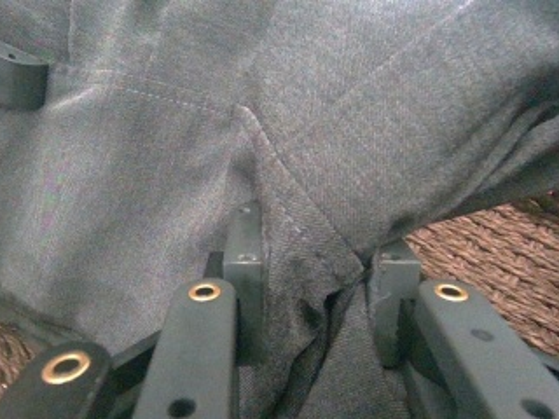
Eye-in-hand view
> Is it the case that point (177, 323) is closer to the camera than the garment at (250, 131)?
Yes.
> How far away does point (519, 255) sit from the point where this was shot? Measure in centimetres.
21cm.
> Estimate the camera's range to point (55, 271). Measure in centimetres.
15cm.
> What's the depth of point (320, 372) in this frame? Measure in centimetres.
8cm.
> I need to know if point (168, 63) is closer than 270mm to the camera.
Yes.
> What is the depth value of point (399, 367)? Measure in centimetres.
8cm.
